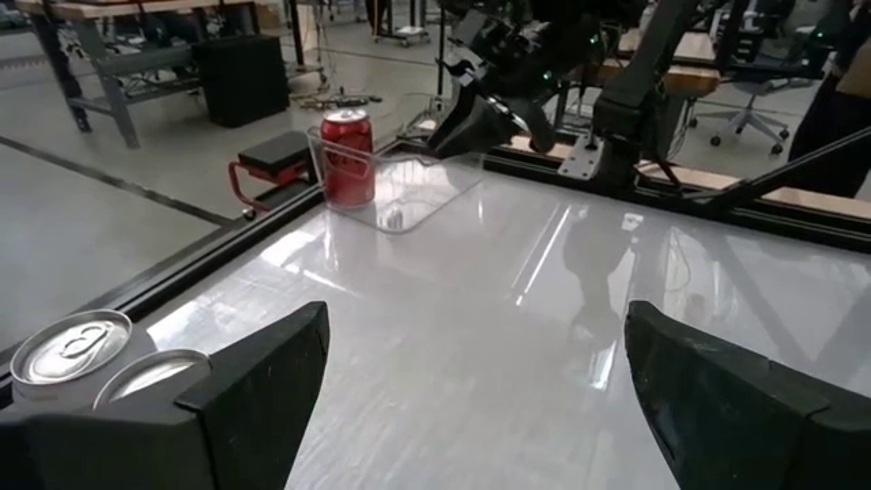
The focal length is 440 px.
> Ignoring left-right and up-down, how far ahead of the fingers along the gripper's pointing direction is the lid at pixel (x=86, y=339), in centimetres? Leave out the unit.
12.1
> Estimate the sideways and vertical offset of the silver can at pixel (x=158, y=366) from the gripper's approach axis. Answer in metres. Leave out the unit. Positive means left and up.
0.161, -0.084
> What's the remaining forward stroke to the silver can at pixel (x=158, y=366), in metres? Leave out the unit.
0.102
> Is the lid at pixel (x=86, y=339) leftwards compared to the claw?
yes
